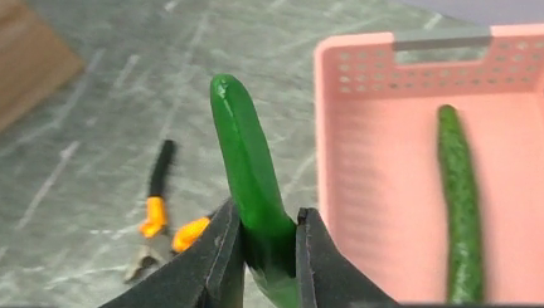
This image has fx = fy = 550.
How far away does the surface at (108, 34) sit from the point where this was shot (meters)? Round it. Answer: 0.60
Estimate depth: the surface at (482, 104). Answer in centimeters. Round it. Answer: 50
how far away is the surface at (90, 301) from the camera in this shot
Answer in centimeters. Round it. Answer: 47
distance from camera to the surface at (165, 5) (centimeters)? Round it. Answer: 61
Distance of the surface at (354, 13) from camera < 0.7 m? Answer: Yes
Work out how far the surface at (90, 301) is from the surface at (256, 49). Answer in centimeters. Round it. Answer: 29
